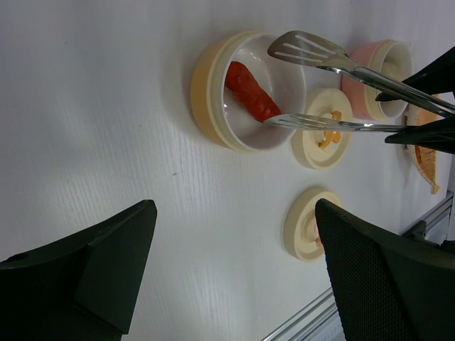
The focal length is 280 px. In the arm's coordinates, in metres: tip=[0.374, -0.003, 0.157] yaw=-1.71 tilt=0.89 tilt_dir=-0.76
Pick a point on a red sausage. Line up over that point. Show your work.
Red sausage: pixel (240, 82)
Where the gripper would land: (147, 168)
Error right in the image ≈ 0.070 m
Error up in the image ≈ 0.077 m
Image right, in the arm's axes = (cos(yaw), sin(yaw)) = (cos(-1.71), sin(-1.71)) = (-0.139, -0.990)
Image up, in the arm's axes = (-sin(yaw), cos(yaw)) = (0.990, -0.139)
Move = error right × image right + error up × image up = 0.070 × (-0.139, -0.990) + 0.077 × (0.990, -0.139) = (0.066, -0.080) m
Target = tip + move = (0.374, -0.003) + (0.066, -0.080) = (0.440, -0.083) m
Distance to move = √(0.066² + (-0.080)²) = 0.104 m
Already lined up (within 0.02 m)? 0.104 ≥ 0.02, so no
